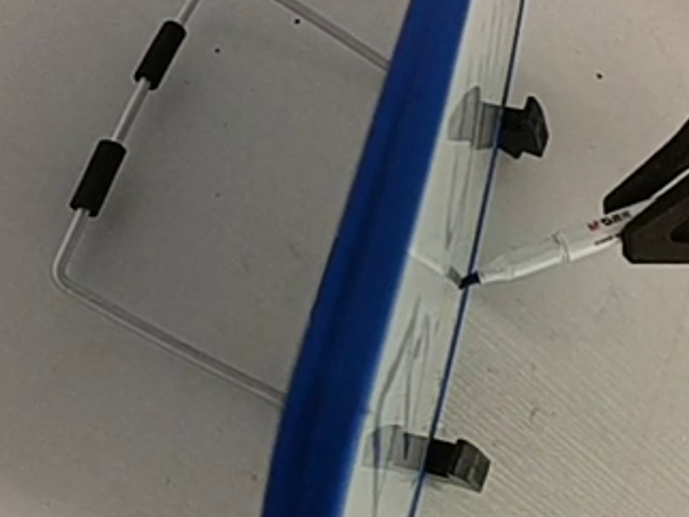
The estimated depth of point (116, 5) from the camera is 28.2 centimeters.
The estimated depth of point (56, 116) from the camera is 25.8 centimeters.
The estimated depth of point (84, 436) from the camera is 22.9 centimeters.
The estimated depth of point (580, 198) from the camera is 35.1 centimeters.
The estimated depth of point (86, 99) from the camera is 26.5 centimeters.
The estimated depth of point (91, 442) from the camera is 22.9 centimeters.
